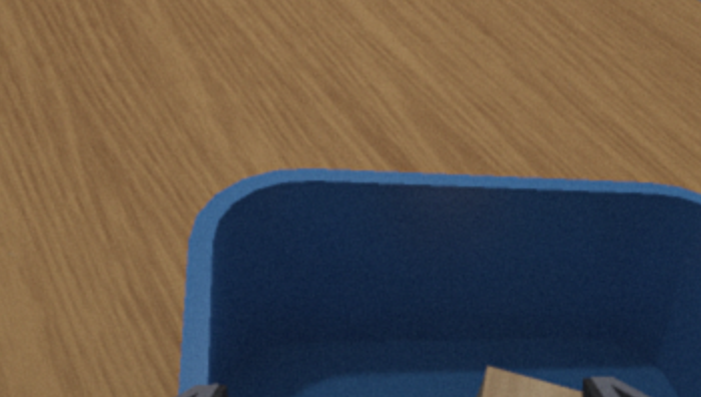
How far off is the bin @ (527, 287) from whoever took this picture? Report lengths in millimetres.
266 mm
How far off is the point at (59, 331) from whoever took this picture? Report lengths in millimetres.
272 mm
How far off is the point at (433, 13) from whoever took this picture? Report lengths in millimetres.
507 mm
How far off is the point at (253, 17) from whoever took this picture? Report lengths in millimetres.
468 mm
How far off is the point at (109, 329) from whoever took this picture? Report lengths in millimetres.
275 mm
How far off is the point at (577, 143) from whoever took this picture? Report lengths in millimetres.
407 mm
